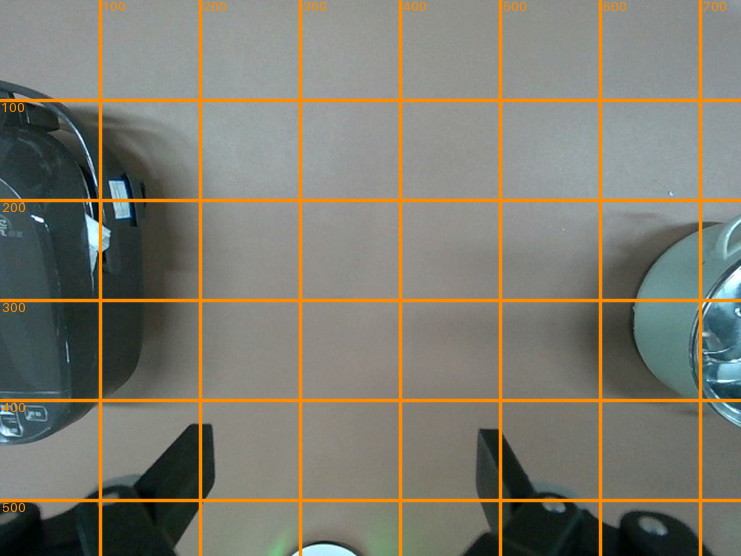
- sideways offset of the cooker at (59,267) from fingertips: left 12 inches
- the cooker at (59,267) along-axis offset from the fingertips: 11 inches
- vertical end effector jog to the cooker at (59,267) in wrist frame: up 2 inches
